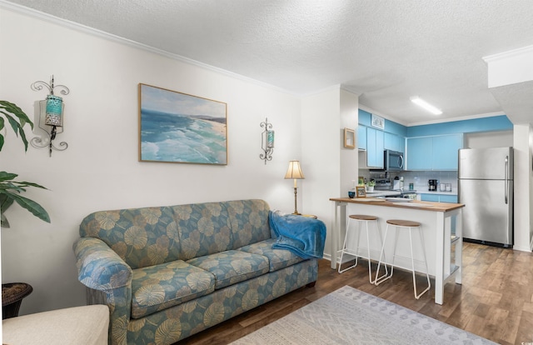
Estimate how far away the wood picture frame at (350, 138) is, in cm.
420.3
